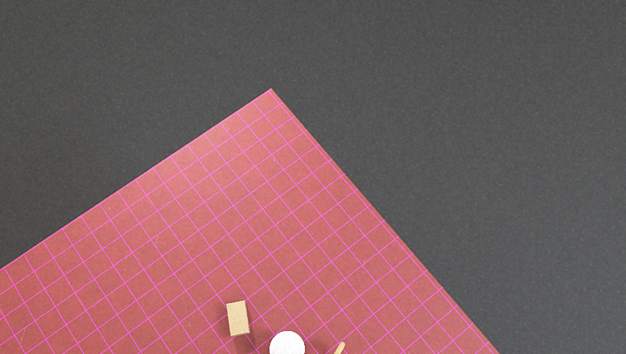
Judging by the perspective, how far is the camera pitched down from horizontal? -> 69°
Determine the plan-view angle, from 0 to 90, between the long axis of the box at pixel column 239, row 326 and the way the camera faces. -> 11°
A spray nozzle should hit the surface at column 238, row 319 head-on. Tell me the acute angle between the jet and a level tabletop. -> 90°
